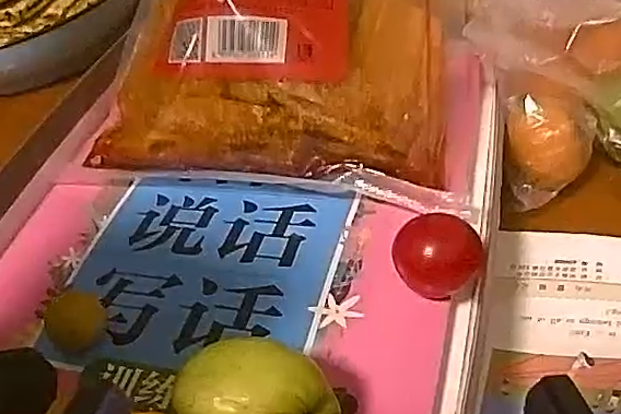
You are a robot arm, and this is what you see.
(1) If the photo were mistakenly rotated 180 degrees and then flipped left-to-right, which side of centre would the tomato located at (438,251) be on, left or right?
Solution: right
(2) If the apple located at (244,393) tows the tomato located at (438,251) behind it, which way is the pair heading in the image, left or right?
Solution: left
